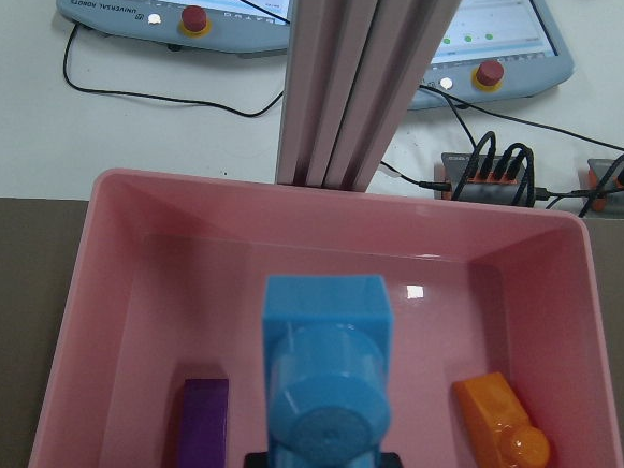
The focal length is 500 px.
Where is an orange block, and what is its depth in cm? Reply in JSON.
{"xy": [505, 440], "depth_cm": 33.0}
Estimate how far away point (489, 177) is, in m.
0.551
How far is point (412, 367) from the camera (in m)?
0.388
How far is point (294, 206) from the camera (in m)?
0.345
